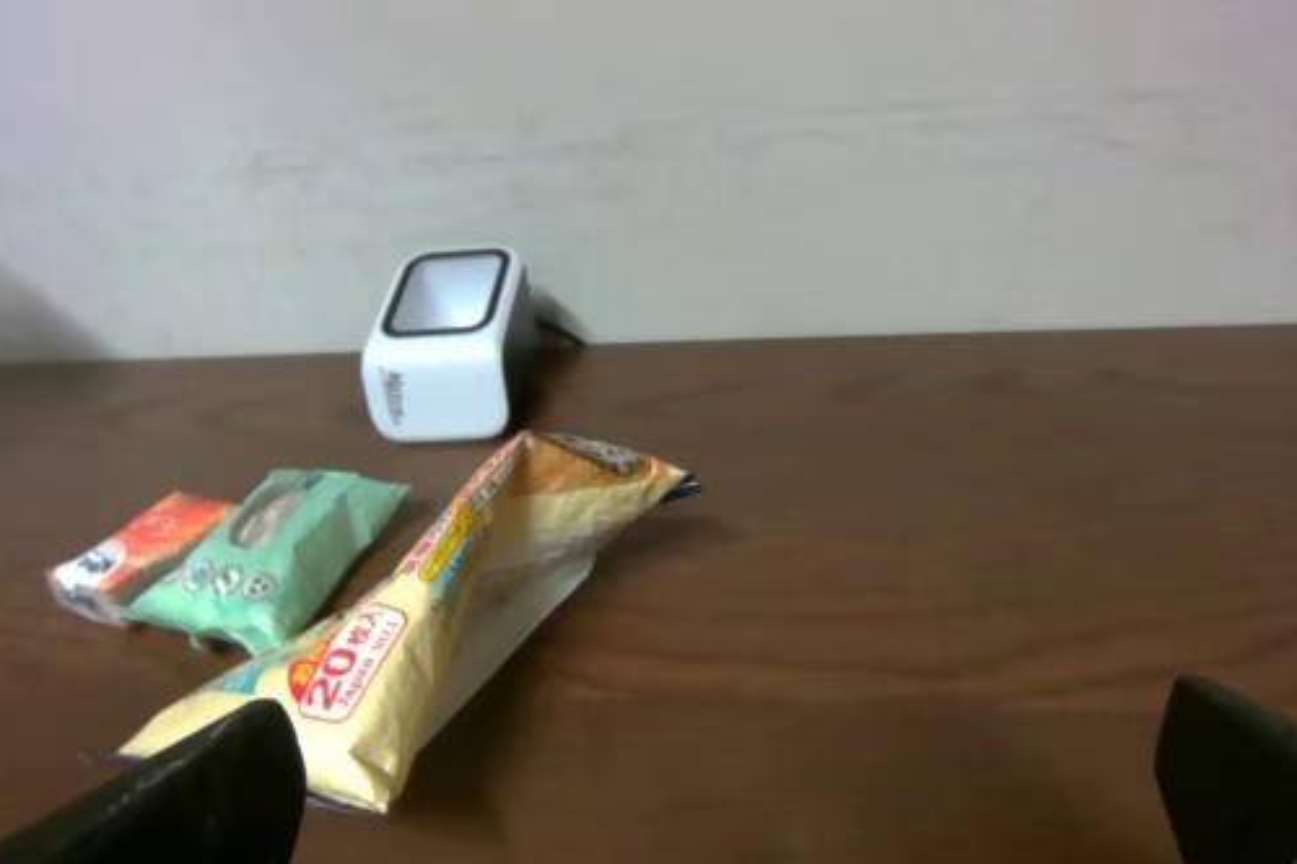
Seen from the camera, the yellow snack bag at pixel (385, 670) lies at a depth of 0.248 metres.
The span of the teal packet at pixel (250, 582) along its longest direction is 0.102 metres.
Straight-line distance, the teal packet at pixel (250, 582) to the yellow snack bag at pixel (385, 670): 0.150 metres.
